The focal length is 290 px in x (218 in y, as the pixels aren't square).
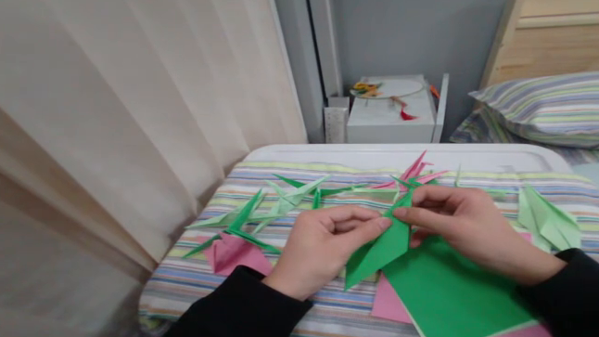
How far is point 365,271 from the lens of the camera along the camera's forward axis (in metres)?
0.244

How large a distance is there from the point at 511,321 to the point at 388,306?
0.102 m

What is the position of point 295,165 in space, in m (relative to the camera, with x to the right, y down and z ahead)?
(-0.004, -0.005, 0.459)

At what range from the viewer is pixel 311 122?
0.943 metres

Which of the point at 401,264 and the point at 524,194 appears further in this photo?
the point at 524,194

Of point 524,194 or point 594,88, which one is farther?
point 594,88

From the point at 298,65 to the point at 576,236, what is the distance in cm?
76.5

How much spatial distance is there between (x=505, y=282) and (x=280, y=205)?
0.255 metres

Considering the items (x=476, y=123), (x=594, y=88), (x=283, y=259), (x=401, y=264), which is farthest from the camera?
(x=476, y=123)

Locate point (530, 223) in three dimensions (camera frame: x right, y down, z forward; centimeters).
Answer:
(25.8, 7.9, 29.0)

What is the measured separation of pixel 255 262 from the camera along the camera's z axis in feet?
1.008

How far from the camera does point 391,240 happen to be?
24.7 centimetres

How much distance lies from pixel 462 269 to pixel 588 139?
0.718 m

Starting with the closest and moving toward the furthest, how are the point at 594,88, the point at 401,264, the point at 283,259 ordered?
the point at 283,259 < the point at 401,264 < the point at 594,88

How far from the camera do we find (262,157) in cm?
50.3

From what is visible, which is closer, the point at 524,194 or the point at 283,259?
the point at 283,259

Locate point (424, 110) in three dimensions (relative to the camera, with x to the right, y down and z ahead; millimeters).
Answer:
(356, -216, 831)

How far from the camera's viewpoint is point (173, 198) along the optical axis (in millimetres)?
390

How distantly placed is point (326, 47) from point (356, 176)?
0.685m

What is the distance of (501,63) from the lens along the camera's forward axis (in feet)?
3.158

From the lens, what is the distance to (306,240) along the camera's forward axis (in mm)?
242

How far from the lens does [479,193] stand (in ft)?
0.764

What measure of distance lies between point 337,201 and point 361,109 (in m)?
0.626
